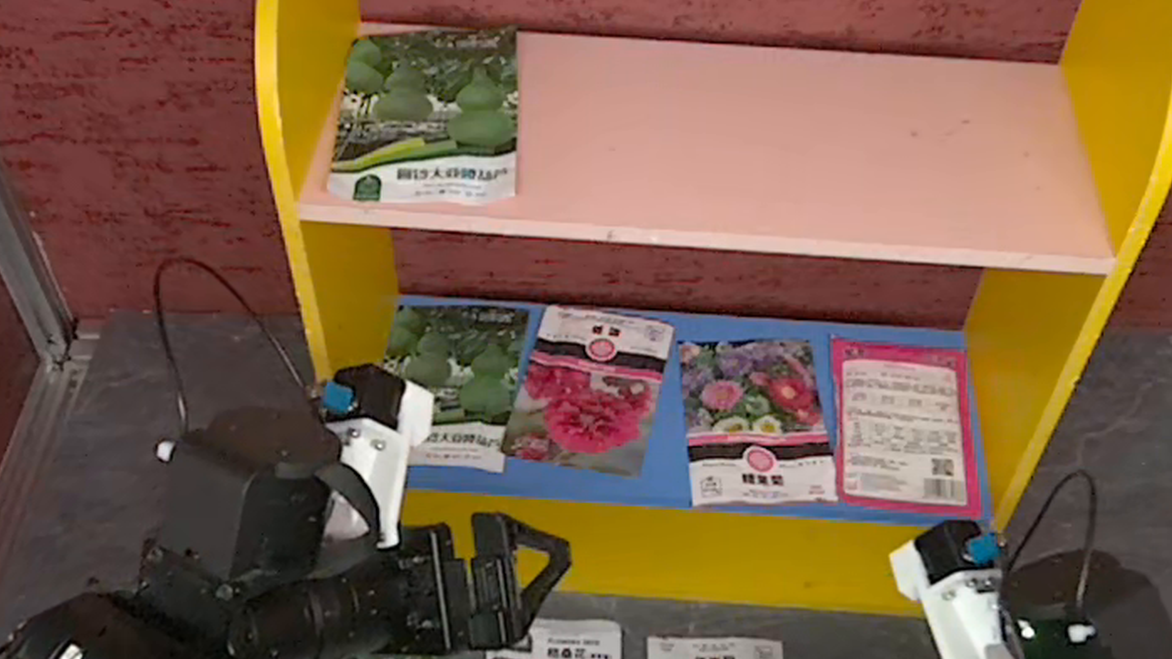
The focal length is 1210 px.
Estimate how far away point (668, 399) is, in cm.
98.7
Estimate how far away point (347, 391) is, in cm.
61.4
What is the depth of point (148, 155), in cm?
111.0
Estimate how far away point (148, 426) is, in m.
1.156
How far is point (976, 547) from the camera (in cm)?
67.1
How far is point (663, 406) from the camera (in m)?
0.983
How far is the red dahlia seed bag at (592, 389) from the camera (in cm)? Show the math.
Edge pixels: (527, 375), (658, 403)
Real size: about 10.9 cm
Apparent size = sqrt((658 - 527)^2 + (403 - 375)^2) = 134 px
Distance = focal length * real size / apparent size = 1210 * 10.9 / 134 = 98.4 cm
